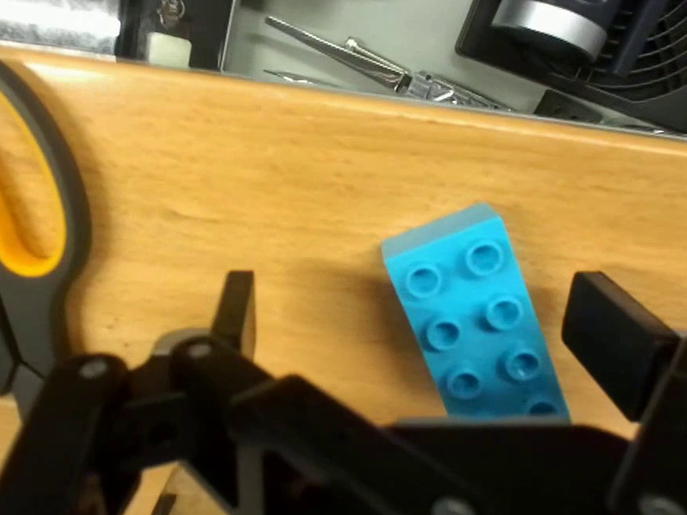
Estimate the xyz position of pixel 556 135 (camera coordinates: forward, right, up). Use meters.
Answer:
(0.166, 0.060, 0.034)

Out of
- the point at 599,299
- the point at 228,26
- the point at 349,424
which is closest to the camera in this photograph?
the point at 349,424

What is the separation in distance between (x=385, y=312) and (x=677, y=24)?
0.794 feet

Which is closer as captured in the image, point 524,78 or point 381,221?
point 381,221

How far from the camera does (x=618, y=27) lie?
28.9cm

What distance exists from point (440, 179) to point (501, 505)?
0.108 m

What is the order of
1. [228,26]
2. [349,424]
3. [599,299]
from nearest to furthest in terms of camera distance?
[349,424]
[599,299]
[228,26]

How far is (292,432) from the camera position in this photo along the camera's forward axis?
8.4 centimetres

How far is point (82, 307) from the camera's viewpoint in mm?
188

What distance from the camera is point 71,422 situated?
90 millimetres

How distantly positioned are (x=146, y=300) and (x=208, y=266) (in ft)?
0.083

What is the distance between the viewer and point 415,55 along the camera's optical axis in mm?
319

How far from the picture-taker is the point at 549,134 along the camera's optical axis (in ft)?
0.545

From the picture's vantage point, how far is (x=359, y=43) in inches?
12.49

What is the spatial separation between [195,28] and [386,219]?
180mm

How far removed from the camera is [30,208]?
178 mm

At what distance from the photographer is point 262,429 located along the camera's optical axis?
8.8 centimetres

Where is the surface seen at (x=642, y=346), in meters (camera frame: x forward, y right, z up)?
(0.131, 0.066, -0.020)

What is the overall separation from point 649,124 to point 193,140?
0.270 m

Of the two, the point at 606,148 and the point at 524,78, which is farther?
the point at 524,78

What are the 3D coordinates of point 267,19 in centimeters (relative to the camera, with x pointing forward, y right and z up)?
(31.1, -4.1, 12.9)

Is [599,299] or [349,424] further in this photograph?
[599,299]

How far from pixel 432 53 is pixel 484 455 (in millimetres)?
271
